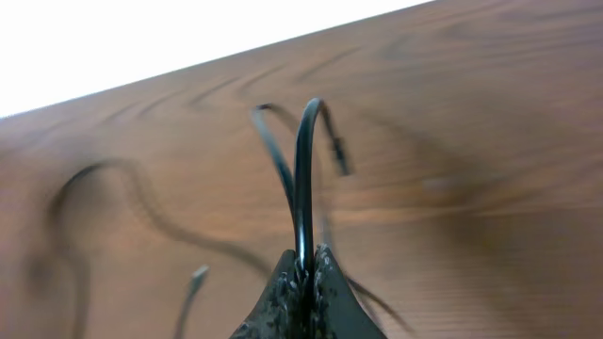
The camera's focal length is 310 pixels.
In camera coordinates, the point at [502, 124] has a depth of 13.7 in.
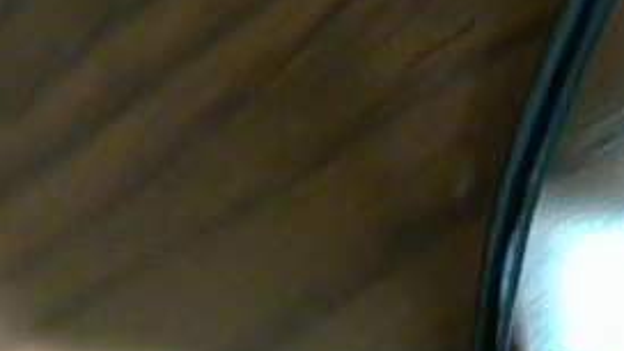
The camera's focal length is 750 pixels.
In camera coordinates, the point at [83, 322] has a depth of 3.8 in.
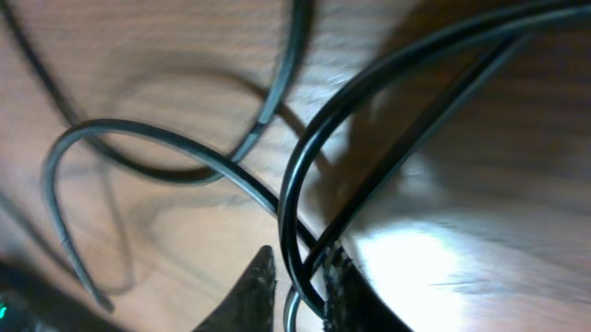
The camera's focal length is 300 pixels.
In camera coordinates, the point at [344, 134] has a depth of 3.4 in.
